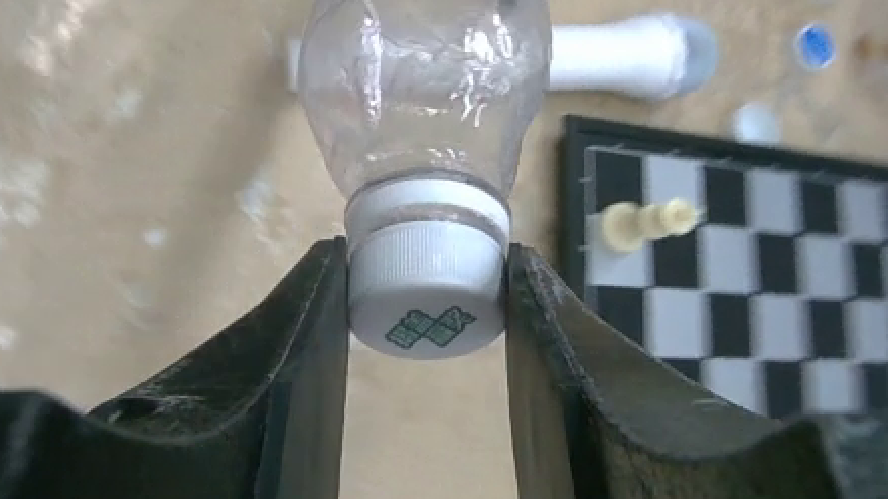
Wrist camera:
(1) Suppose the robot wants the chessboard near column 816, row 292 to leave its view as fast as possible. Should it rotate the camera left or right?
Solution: Left
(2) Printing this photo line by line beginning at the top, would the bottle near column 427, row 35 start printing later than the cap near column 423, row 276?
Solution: No
